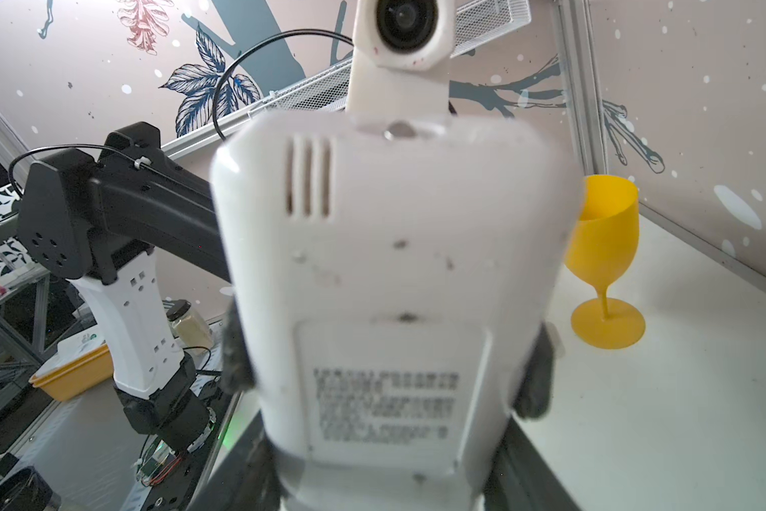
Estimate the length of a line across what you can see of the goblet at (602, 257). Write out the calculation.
Real size ≈ 18.7 cm
Endpoints: (598, 174), (608, 349)
Size in the image = √((608 − 598)² + (349 − 174)²) = 175 px
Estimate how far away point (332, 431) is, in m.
0.068
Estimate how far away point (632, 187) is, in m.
0.326
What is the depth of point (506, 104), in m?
0.646
